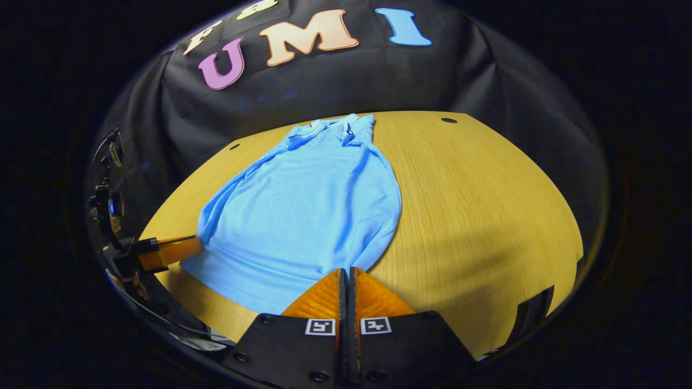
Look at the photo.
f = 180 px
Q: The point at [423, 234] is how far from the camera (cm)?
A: 17.6 centimetres
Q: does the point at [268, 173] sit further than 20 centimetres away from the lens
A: yes
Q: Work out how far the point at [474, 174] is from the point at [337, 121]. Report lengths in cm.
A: 45.2 centimetres
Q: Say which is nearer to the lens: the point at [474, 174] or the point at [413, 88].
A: the point at [474, 174]
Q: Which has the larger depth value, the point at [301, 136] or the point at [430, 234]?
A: the point at [301, 136]
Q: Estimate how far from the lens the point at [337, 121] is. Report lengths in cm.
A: 51.8 centimetres
